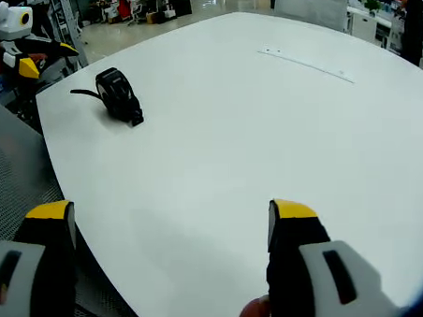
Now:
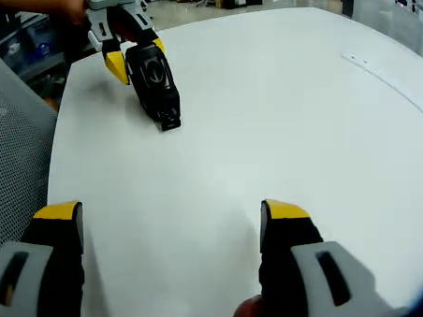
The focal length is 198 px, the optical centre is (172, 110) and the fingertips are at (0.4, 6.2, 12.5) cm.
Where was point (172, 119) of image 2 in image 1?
[137, 117]
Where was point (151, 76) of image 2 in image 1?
[119, 90]
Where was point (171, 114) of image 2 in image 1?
[136, 114]
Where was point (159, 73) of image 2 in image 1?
[125, 88]
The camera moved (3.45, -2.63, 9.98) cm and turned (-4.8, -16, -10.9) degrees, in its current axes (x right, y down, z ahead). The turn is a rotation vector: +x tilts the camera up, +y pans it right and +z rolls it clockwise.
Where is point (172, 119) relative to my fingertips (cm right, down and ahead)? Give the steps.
In image 1: (137, 117)
Lens distortion: small
With the camera's turn undone = (137, 117) rotated by (4.8, 16, 10.9) degrees = (193, 99)
Shift in x = 193 − 172 = 21 px
Pixels from centre = 193 − 172 = 21 px
Depth = (focal length × move right − pixels from centre × move ahead) ÷ shift = (198 × 3.45 − 21 × 9.98) ÷ 21 = (683.1 − 209.58) ÷ 21 = 473.52 ÷ 21 = 22.5 cm
Right of the camera = (x − centre x) × depth ÷ focal length = (172 − 172) × 22.5 ÷ 198 = 0.0 cm
Down from the camera = (y − centre y) × depth ÷ focal length = (119 − 110) × 22.5 ÷ 198 = 1.0 cm
Offset = (right, down, depth) − fingertips = (0.0, 1.0, 22.5) − (0.4, 6.2, 12.5) = (-0.4, -5.2, 10.0) cm
Would closing now pinch that exact spot? no
